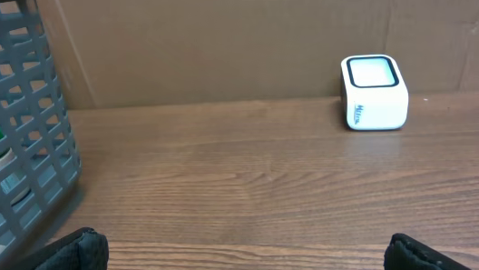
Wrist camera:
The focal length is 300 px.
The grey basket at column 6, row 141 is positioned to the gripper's left.
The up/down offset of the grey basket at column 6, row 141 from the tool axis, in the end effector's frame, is 43 mm down.
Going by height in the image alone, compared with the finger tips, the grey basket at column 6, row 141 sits higher.
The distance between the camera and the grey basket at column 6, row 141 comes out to 263 mm.
